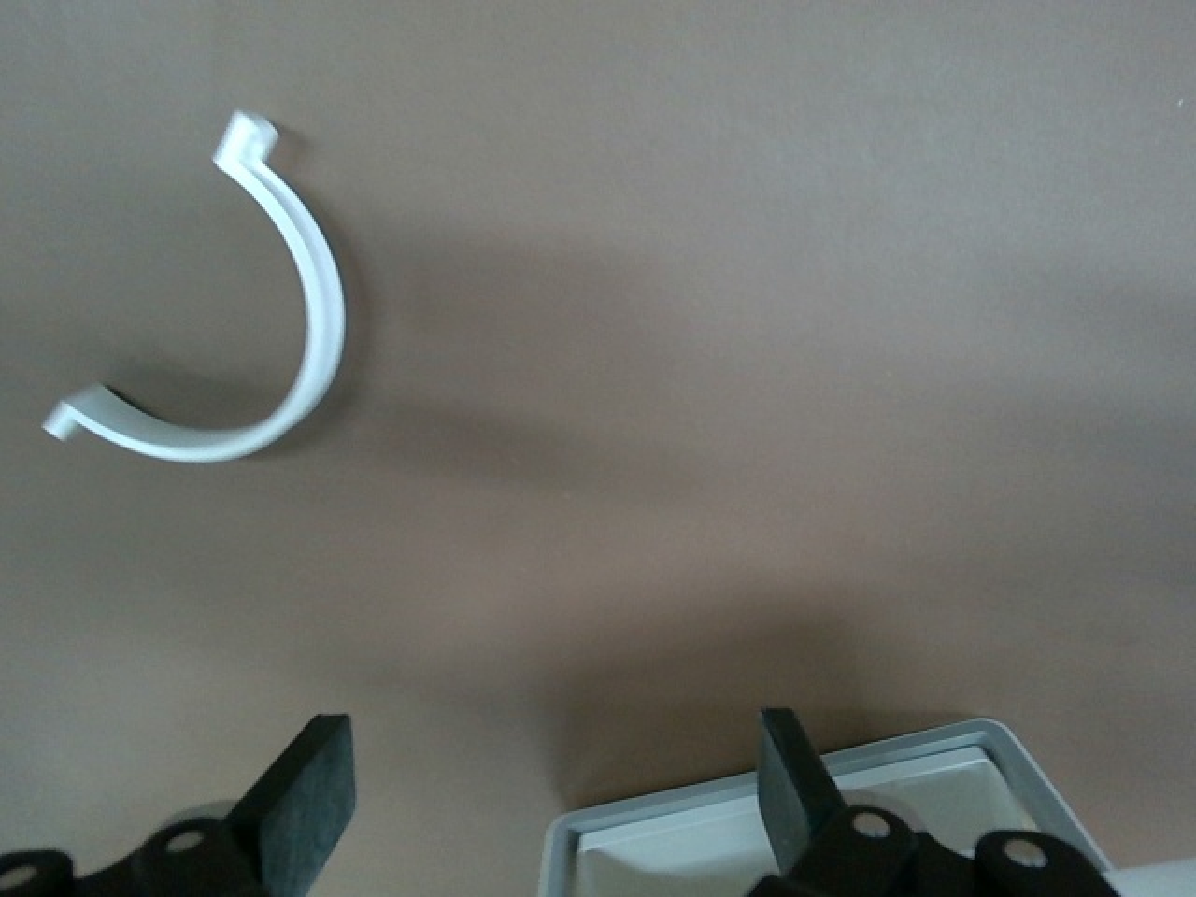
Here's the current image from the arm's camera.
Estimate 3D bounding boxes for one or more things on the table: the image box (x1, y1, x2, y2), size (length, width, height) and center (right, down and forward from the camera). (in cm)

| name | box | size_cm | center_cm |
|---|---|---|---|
| white curved plastic part | [43, 112, 346, 463] | [18.9, 9.8, 2.3] | [-17.8, -5.3, 35.5] |

